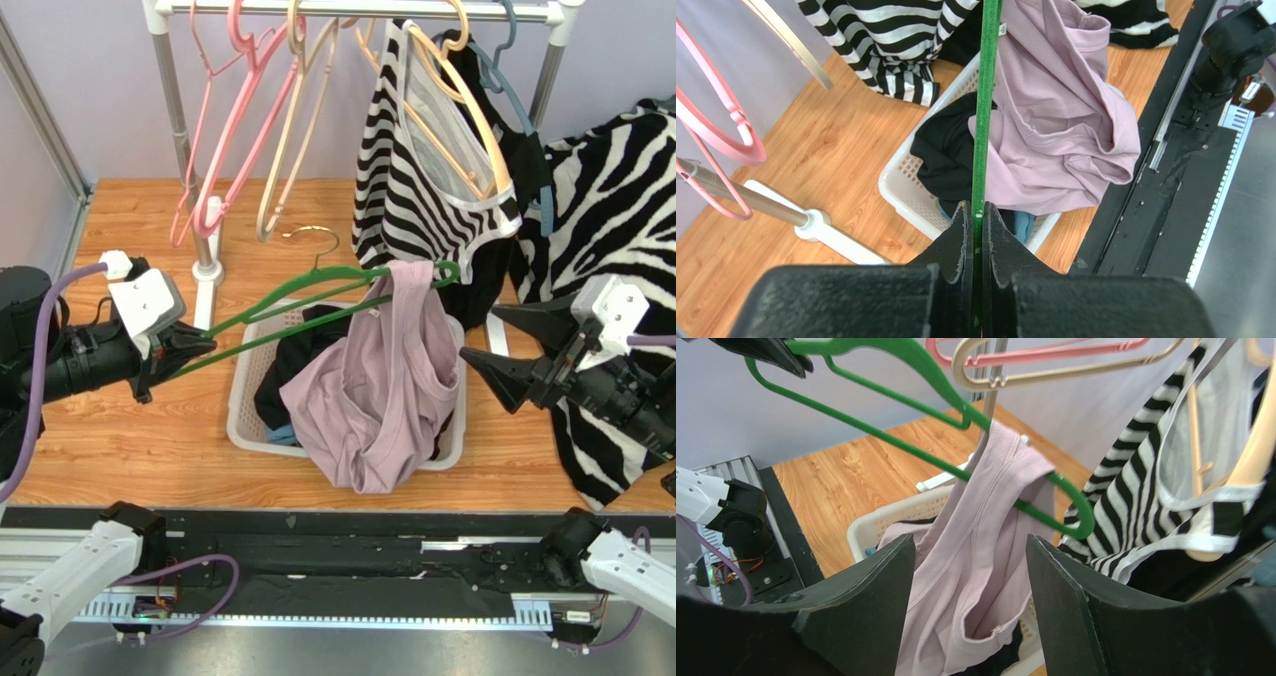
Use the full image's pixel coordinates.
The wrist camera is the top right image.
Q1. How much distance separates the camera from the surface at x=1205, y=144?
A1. 51.8 cm

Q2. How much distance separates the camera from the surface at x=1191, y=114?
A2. 53.8 cm

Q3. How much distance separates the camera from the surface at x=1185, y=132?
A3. 53.6 cm

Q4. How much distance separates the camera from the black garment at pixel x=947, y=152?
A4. 47.7 cm

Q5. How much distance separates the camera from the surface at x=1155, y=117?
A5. 56.4 cm

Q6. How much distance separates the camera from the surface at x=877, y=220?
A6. 57.1 cm

